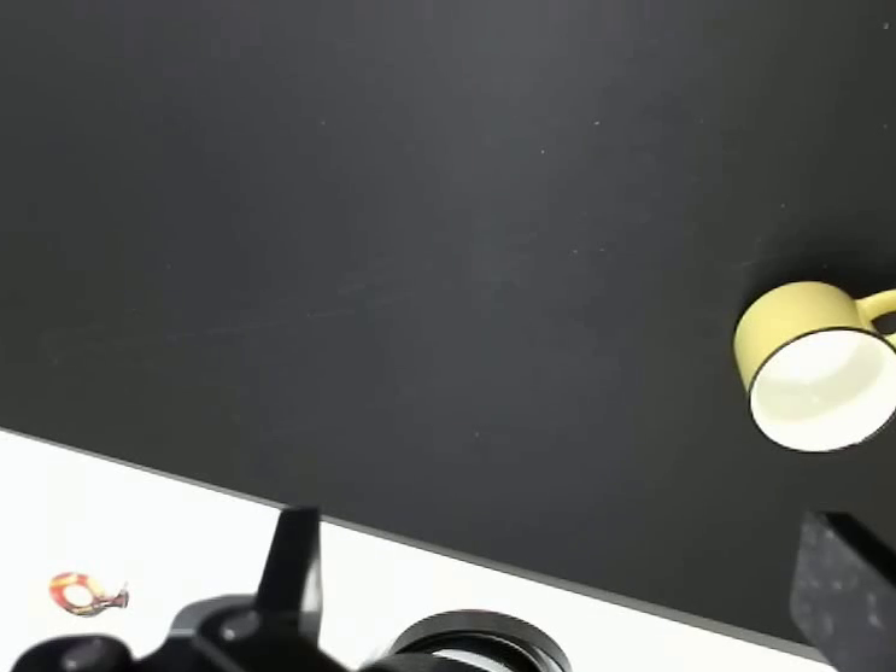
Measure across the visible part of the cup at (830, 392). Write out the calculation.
Real size ≈ 11.1 cm
Opposite edges: (826, 450), (839, 288)
Size in the image = √((839 − 826)² + (450 − 288)²) = 163 px
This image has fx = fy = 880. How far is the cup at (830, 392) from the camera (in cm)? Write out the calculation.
Distance from the camera = focal length × real size ÷ size in the image = 880 × 11.1 ÷ 163 = 59.9 cm
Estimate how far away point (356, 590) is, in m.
0.88
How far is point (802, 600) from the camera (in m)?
0.16
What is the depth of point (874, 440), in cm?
69.0
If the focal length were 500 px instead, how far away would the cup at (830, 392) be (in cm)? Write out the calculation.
Distance from the camera = focal length × real size ÷ size in the image = 500 × 11.1 ÷ 163 = 34.0 cm
